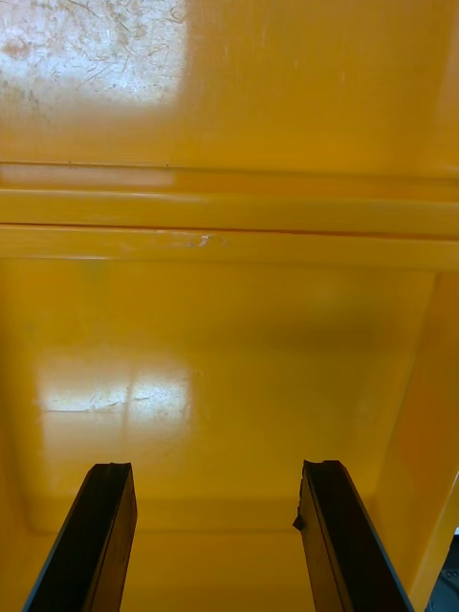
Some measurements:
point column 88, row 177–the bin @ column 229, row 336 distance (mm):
133
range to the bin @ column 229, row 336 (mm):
257
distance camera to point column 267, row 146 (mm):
212
